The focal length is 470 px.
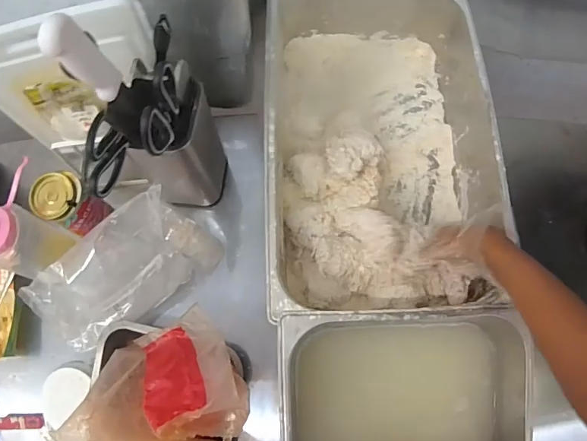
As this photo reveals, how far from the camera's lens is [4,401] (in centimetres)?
65.9

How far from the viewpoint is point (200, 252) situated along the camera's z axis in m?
0.671

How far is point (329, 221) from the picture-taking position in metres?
0.656

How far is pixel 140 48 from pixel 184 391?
1.253 ft

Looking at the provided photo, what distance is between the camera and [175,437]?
0.435 metres

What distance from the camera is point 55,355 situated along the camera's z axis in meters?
0.665

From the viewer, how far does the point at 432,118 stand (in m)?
0.767

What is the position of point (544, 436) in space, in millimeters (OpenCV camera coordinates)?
(405, 346, 617)

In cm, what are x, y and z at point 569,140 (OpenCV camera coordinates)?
(49.2, -15.2, 72.2)

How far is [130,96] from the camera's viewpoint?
0.471 metres

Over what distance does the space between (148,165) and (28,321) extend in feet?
1.194

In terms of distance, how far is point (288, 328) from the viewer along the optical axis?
53.3 centimetres

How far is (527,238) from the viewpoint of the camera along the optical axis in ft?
2.434

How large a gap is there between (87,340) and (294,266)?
328mm

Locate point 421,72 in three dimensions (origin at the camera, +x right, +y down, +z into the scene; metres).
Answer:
(0.228, -0.269, 0.790)
